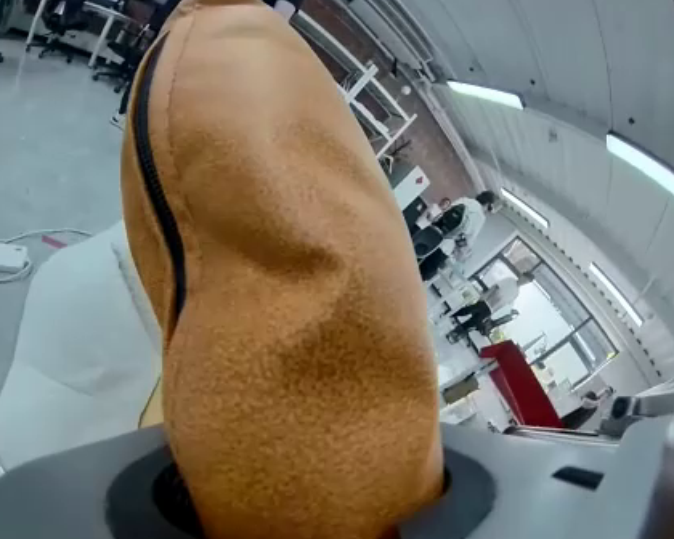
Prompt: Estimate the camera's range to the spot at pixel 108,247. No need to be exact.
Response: 29 centimeters

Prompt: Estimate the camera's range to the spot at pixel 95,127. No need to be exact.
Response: 103 centimeters

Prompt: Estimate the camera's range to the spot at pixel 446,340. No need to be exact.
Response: 355 centimeters

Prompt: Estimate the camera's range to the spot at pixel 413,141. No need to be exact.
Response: 428 centimeters

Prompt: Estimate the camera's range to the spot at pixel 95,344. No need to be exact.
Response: 22 centimeters

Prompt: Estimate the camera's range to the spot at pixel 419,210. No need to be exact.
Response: 520 centimeters

